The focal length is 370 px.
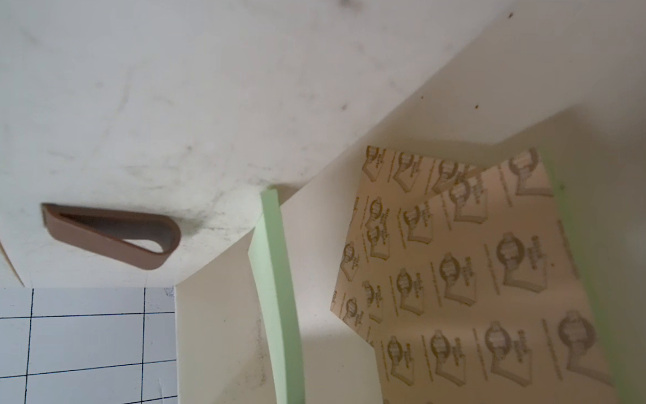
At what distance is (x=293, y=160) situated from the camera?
8.8 cm

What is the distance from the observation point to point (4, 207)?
8.9 cm

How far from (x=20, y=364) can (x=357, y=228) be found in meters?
0.65

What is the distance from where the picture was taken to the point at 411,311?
0.443 feet

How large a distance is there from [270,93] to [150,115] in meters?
0.02

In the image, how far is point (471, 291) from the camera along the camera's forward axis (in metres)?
0.12

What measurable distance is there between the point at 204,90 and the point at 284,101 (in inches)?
0.56

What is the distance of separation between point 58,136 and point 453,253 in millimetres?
114

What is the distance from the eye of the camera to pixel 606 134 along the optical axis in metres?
0.10

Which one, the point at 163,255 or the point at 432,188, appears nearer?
the point at 163,255

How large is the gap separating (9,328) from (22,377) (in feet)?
0.24

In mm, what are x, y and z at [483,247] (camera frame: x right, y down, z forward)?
(50, 14, 119)

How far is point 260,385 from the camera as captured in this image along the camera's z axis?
0.23 m

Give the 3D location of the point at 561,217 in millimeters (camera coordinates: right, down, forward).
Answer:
(65, 5, 106)

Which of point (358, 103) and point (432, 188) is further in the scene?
point (432, 188)

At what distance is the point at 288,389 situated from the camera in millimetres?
88

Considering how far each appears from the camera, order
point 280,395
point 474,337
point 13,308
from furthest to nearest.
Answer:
point 13,308
point 474,337
point 280,395

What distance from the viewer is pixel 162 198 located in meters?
0.10

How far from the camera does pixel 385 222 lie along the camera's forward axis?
151 millimetres

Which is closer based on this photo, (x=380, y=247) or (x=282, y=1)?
(x=282, y=1)

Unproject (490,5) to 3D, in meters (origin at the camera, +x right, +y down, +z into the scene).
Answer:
(0.026, -0.028, 0.063)

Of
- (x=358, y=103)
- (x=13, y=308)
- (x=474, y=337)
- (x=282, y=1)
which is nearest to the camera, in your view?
(x=282, y=1)

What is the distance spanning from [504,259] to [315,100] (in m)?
0.08
